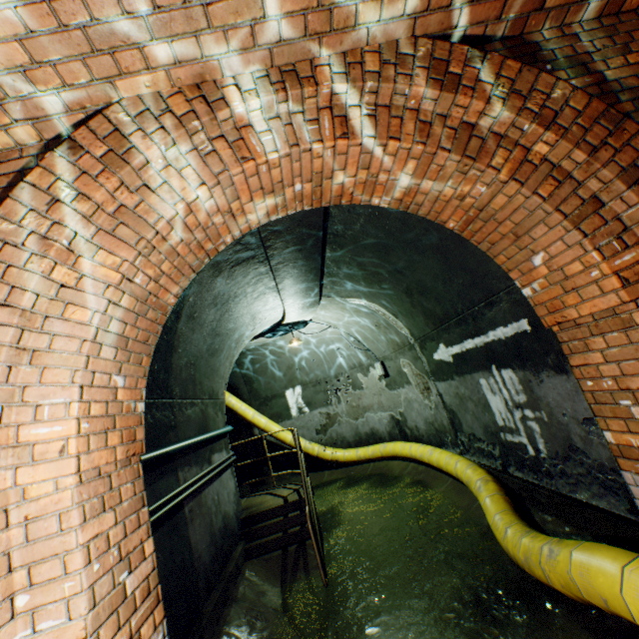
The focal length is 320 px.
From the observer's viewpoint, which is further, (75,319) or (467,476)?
(467,476)

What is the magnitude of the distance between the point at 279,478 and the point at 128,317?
10241 millimetres

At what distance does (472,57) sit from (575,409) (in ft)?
11.2

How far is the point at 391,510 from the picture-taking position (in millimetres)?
6809

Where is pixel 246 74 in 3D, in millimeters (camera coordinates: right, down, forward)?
(-458, -1531, 1996)

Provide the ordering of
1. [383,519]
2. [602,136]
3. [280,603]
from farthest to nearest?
[383,519] > [280,603] > [602,136]

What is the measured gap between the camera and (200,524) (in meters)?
4.36

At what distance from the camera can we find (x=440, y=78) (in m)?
2.02

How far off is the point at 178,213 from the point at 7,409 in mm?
1350

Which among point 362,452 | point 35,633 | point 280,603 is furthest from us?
point 362,452

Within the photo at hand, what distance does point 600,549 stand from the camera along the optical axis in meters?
2.31

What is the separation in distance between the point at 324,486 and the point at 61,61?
10274mm

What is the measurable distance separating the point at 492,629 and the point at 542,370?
2559mm

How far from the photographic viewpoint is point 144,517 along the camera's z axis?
2.07m

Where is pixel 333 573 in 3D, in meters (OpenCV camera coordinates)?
(0.23, 4.06, 5.11)

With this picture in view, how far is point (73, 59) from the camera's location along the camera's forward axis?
171 centimetres

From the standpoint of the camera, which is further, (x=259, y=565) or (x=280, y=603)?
(x=259, y=565)

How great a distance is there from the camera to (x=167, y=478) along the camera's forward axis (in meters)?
3.81

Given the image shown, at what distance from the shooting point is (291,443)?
1022 centimetres

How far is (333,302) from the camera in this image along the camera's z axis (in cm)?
776

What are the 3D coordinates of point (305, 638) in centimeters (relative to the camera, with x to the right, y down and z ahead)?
(-17, 368, 369)

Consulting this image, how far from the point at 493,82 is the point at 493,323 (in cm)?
296

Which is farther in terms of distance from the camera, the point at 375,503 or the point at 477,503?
the point at 375,503
